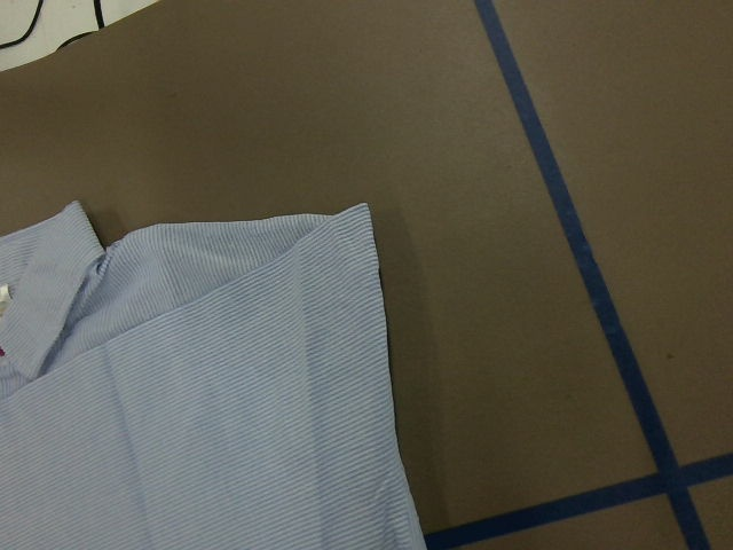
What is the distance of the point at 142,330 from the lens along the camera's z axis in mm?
340

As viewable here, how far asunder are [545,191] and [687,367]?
117 mm

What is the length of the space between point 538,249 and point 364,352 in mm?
113

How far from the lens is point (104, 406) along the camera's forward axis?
337 millimetres

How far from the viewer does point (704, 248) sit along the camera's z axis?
27.7 cm

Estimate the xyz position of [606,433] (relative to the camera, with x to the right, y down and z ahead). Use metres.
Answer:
(0.123, 0.083, 0.273)

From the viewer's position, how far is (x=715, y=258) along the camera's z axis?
0.28m

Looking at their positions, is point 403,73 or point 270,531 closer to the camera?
point 270,531

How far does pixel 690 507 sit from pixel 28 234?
44.2cm

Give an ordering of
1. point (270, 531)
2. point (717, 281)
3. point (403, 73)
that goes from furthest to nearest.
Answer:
point (403, 73), point (270, 531), point (717, 281)

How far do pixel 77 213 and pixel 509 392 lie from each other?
299 mm

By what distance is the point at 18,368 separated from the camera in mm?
354

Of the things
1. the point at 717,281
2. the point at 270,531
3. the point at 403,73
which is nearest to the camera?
the point at 717,281

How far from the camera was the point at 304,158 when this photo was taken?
1.117 feet

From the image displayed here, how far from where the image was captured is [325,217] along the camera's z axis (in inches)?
12.72

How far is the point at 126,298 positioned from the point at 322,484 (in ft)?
0.57

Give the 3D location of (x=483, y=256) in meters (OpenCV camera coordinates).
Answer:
(0.066, -0.010, 0.303)

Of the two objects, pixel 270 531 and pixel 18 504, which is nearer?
pixel 270 531

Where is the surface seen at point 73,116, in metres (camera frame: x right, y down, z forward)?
(-0.217, -0.116, 0.390)

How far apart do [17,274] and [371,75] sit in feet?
0.93

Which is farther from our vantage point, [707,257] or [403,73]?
[403,73]

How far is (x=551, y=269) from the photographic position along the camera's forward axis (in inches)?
11.53

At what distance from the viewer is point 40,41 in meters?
0.55
